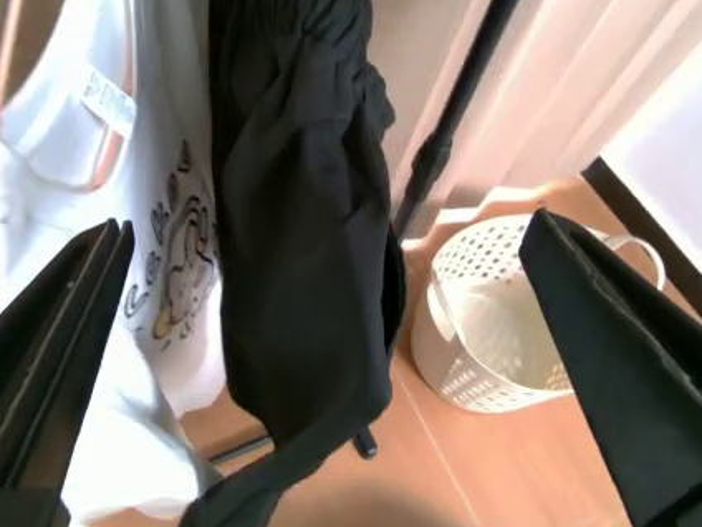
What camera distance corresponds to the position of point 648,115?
1.52 meters

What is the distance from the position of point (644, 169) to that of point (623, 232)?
19.3 centimetres

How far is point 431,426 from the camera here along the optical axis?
1.34 m

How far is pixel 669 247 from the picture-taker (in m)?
1.60

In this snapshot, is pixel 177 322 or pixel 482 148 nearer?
pixel 177 322

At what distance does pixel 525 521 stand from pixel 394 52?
1055 mm

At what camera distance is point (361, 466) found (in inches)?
49.89

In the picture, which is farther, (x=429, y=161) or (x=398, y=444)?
(x=398, y=444)

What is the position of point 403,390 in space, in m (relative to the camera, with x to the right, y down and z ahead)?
(0.125, 0.315, 1.368)

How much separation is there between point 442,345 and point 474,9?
2.170ft

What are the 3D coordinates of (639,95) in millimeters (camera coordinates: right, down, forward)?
(718, -423, 1433)

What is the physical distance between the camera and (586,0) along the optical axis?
937mm

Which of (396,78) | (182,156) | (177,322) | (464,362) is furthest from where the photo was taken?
(464,362)

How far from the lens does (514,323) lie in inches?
57.22

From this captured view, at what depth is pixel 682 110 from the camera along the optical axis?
56.37 inches

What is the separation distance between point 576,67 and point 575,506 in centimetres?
96.7

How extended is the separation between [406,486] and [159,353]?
2.880ft

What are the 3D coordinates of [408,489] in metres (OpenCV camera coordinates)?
(0.127, 0.517, 1.259)

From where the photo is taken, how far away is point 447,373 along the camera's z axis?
1.23 metres

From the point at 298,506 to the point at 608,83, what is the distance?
117.6cm

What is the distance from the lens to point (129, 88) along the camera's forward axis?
31.6 centimetres

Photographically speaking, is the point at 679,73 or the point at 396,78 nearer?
the point at 396,78

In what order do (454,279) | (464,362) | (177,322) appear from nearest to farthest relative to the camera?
(177,322)
(464,362)
(454,279)
